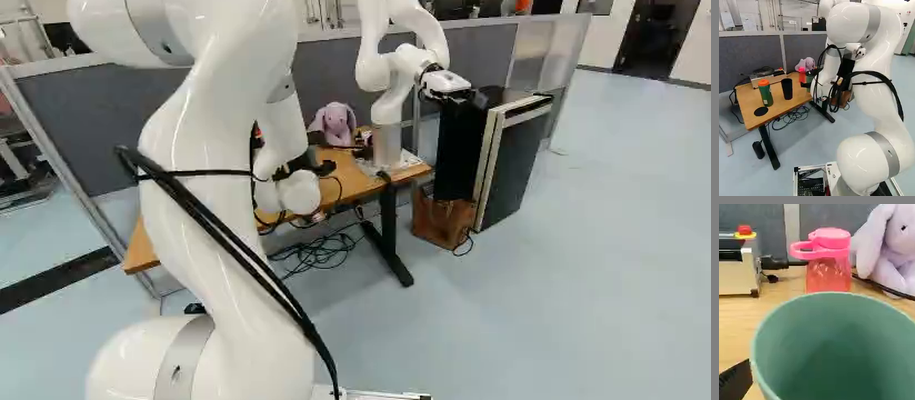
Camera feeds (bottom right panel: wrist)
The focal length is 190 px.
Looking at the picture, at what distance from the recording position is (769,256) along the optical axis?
1.451 ft

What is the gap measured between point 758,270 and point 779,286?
6.3 centimetres

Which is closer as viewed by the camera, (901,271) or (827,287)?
(827,287)

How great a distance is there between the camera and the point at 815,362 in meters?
0.144

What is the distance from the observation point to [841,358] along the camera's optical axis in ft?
0.468

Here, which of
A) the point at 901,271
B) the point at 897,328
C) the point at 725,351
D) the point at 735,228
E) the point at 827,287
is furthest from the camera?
the point at 735,228

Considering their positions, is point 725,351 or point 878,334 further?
point 725,351

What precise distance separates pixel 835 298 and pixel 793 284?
0.363 meters

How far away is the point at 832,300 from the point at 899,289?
0.363 meters

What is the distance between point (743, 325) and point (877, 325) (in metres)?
0.281

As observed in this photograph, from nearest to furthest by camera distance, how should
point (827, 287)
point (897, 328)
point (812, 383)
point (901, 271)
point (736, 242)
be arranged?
point (897, 328)
point (812, 383)
point (827, 287)
point (736, 242)
point (901, 271)

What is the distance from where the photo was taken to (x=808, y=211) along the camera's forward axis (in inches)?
21.68

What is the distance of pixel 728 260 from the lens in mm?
375

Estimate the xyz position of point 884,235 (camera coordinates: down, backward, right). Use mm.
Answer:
(-137, -411, 140)

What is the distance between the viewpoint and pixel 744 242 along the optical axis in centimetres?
39.7

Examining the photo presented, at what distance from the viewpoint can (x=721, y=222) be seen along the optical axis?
535 mm

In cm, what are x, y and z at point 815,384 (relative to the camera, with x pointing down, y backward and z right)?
(6.9, -15.7, -0.1)

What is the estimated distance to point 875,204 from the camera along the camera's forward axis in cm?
56.9

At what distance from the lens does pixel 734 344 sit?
0.304 metres

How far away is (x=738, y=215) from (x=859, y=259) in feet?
1.086

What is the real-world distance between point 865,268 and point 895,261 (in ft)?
0.223

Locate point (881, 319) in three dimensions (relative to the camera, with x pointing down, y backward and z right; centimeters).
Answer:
(1.1, -11.6, 3.9)

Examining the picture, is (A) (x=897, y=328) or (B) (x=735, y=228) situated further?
(B) (x=735, y=228)
